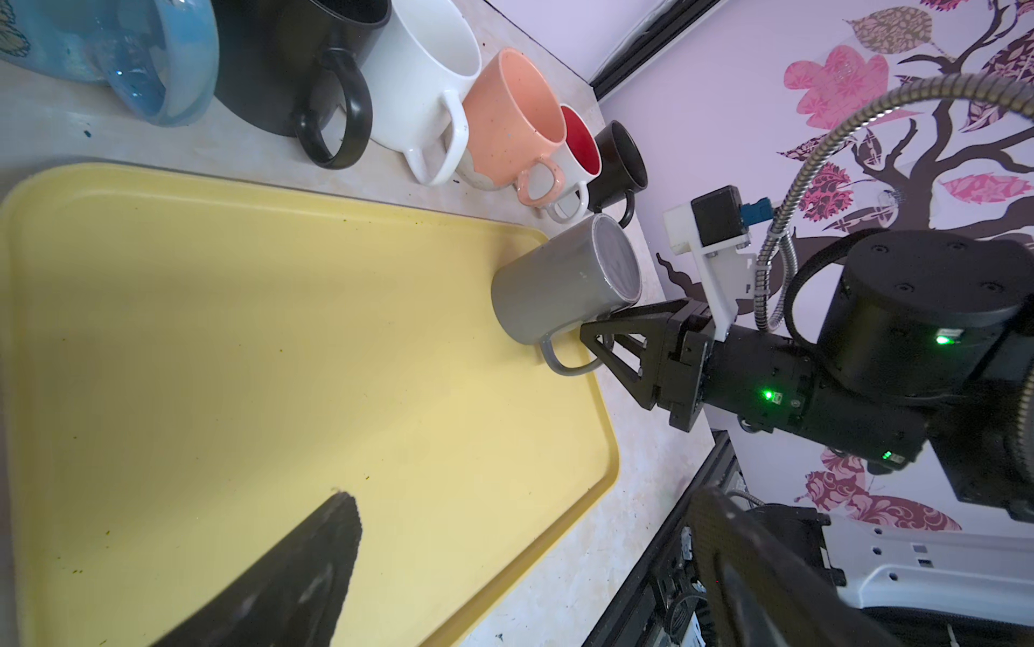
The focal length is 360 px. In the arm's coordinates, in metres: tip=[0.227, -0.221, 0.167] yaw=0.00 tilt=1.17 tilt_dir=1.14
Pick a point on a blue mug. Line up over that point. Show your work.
Blue mug: at (141, 46)
Where the gripper would land: (313, 526)
Gap right in the picture ~ -0.139 m
Gap up in the picture ~ 0.181 m
Picture right, in the arm's axes = (cos(yaw), sin(yaw)) = (cos(0.00), sin(0.00)) = (1.000, 0.000)
Picture up, in the arm's axes = (-sin(yaw), cos(yaw)) = (0.000, 1.000)
Move = gap right * picture right + gap up * picture up = -0.139 * (1.000, 0.000) + 0.181 * (0.000, 1.000) = (-0.139, 0.181) m
New position = tip + move = (0.227, -0.221) + (-0.139, 0.181) = (0.088, -0.040) m
Distance to move = sqrt((-0.139)**2 + 0.181**2) = 0.228 m
Lined up to begin with (within 0.02 m)? 0.228 >= 0.02, so no
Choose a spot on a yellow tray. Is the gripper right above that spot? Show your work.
Yellow tray: at (260, 349)
Where the gripper would land: (313, 526)
Gap right in the picture ~ -0.049 m
Gap up in the picture ~ 0.078 m
Picture right, in the arm's axes = (cos(yaw), sin(yaw)) = (cos(0.00), sin(0.00)) = (1.000, 0.000)
Picture up, in the arm's axes = (-sin(yaw), cos(yaw)) = (0.000, 1.000)
Move = gap right * picture right + gap up * picture up = -0.049 * (1.000, 0.000) + 0.078 * (0.000, 1.000) = (-0.049, 0.078) m
New position = tip + move = (0.227, -0.221) + (-0.049, 0.078) = (0.178, -0.143) m
Distance to move = sqrt((-0.049)**2 + 0.078**2) = 0.092 m
Lined up (within 0.02 m)? 0.092 >= 0.02, so no
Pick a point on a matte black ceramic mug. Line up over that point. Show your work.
Matte black ceramic mug: at (619, 180)
Where the gripper would land: (313, 526)
Gap right in the picture ~ 0.226 m
Gap up in the picture ~ 0.342 m
Picture right, in the arm's axes = (cos(yaw), sin(yaw)) = (cos(0.00), sin(0.00)) = (1.000, 0.000)
Picture up, in the arm's axes = (-sin(yaw), cos(yaw)) = (0.000, 1.000)
Move = gap right * picture right + gap up * picture up = 0.226 * (1.000, 0.000) + 0.342 * (0.000, 1.000) = (0.226, 0.342) m
New position = tip + move = (0.227, -0.221) + (0.226, 0.342) = (0.453, 0.121) m
Distance to move = sqrt(0.226**2 + 0.342**2) = 0.410 m
Lined up to begin with (within 0.02 m)? 0.410 >= 0.02, so no
